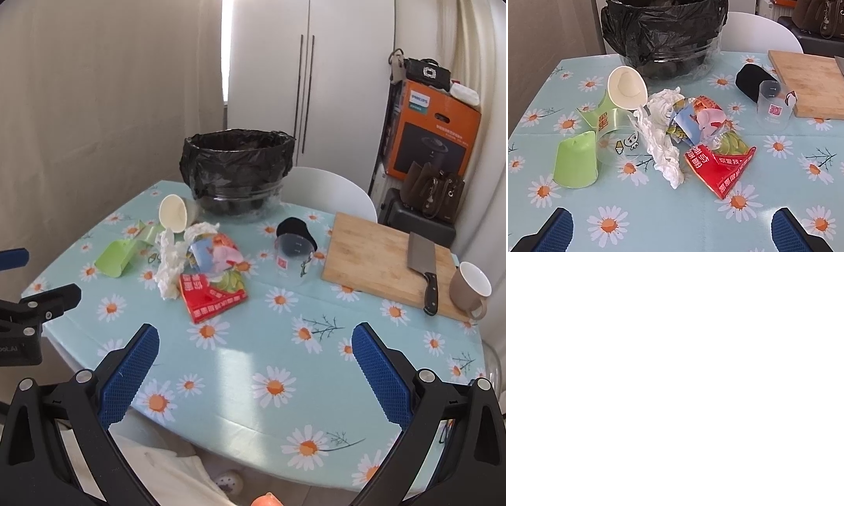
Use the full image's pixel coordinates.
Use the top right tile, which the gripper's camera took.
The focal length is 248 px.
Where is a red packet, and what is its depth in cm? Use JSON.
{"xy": [720, 169], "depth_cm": 35.5}
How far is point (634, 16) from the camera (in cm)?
39.4
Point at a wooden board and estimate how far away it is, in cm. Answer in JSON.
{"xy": [824, 89], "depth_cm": 47.5}
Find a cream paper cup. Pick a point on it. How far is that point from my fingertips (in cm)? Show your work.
Where the fingertips would meet: at (670, 205), depth ≈ 13.1 cm
Cream paper cup: at (628, 89), depth ≈ 42.0 cm
Ahead = object depth - fingertip depth = 42.0 - 13.1 = 28.9 cm
Right of the fingertips ≈ -7.4 cm
Down from the fingertips ≈ -12.5 cm
Distance = sqrt(ahead^2 + right^2 + down^2) = sqrt(28.9^2 + (-7.4)^2 + (-12.5)^2) = 32.3 cm
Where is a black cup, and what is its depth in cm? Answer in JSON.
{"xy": [752, 79], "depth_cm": 45.7}
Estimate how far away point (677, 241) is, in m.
0.30
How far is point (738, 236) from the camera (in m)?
0.30
